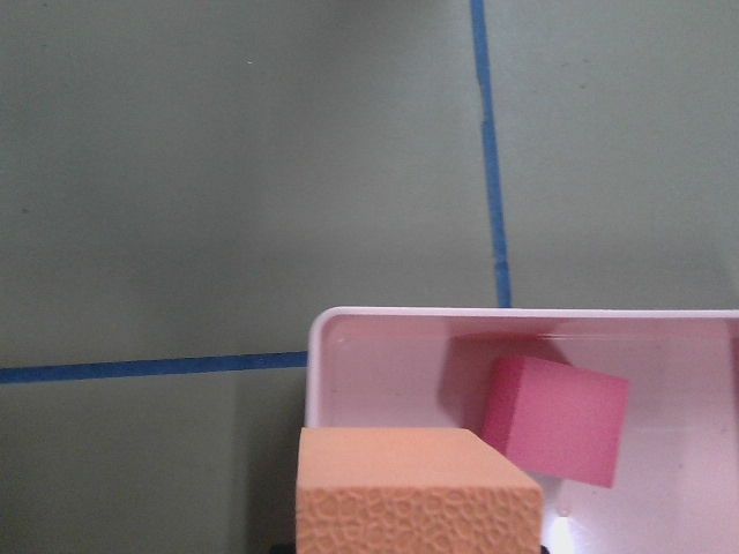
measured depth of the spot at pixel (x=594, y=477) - 0.30 m
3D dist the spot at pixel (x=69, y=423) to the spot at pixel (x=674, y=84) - 0.49 m
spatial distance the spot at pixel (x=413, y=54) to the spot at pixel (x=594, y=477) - 0.31 m
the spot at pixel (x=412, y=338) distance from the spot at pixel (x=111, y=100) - 0.27 m
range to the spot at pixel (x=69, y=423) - 0.35 m
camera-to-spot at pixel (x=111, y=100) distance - 0.38 m
